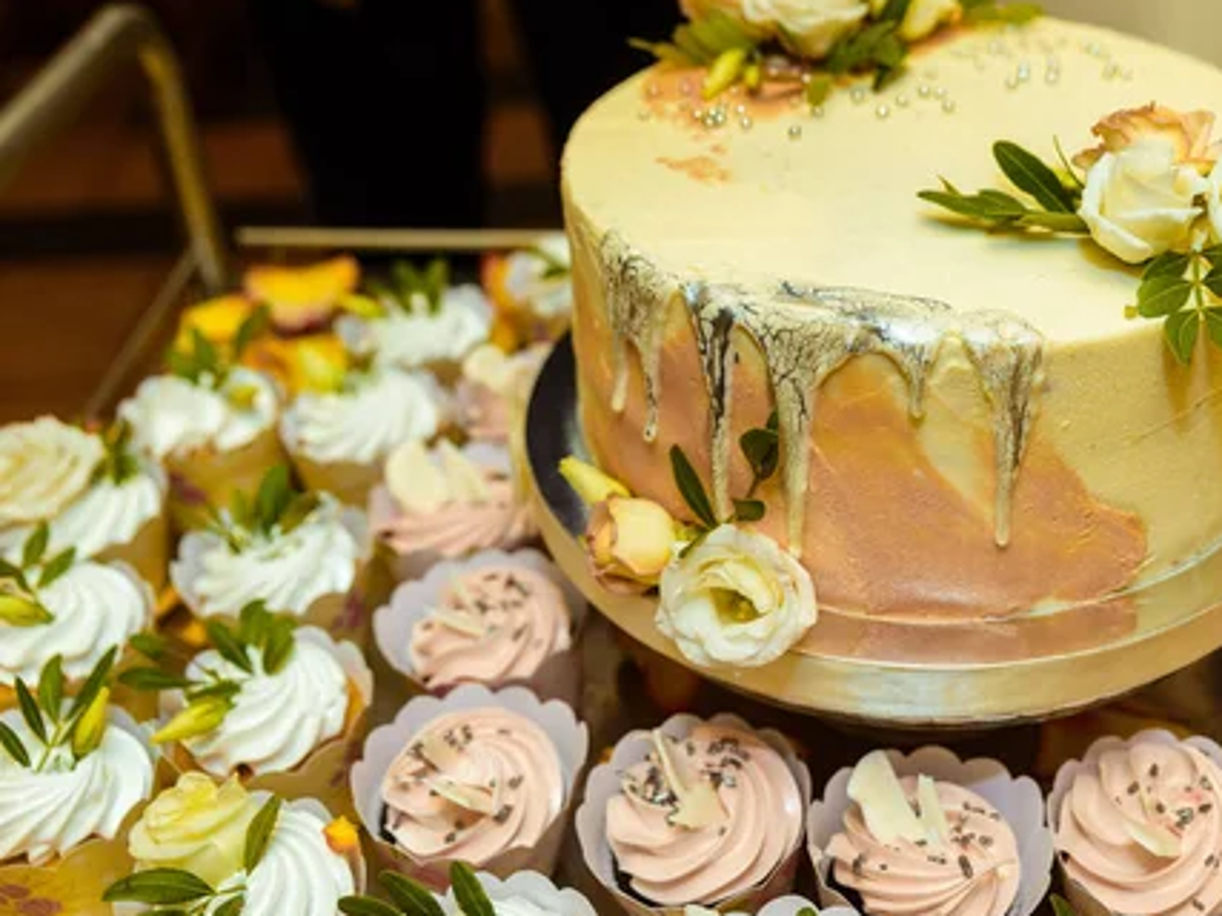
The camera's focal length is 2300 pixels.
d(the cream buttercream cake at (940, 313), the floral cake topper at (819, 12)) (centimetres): 17
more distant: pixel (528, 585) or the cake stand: pixel (528, 585)
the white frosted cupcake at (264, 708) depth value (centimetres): 78
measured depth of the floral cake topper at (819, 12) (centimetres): 82
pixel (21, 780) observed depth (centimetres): 74
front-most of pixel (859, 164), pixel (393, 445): pixel (859, 164)
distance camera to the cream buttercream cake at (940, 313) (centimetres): 70
